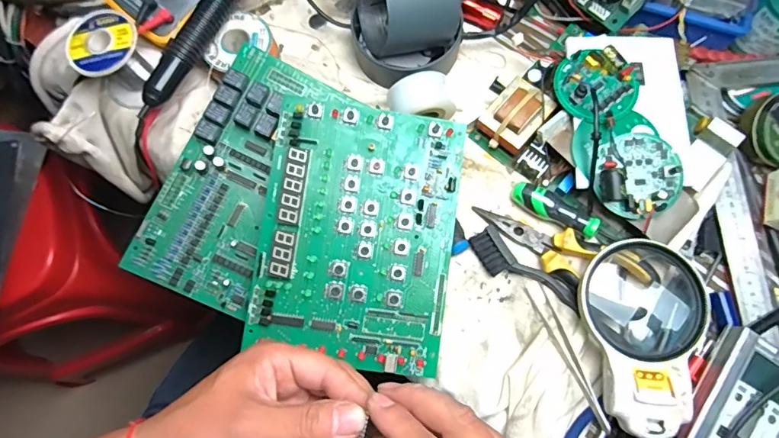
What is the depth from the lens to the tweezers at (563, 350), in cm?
39.0
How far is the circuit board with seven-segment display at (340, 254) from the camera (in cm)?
39.5
